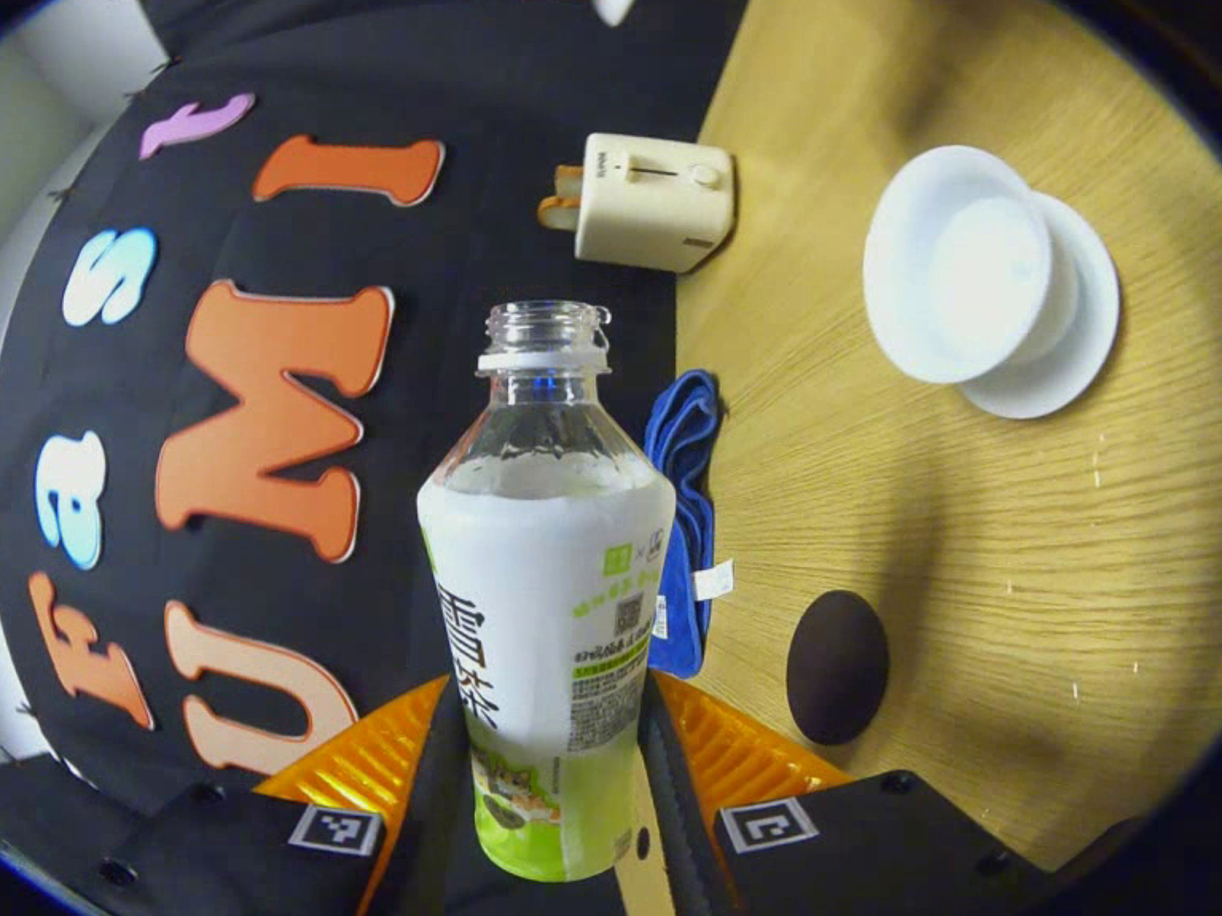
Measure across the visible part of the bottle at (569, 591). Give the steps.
Real size ≈ 4.2 cm
Endpoints: (437, 591), (655, 591)
Apparent size = 655 − 437 = 218 px
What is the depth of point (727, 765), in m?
0.08
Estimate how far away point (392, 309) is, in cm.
56.0
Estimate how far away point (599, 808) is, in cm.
10.5
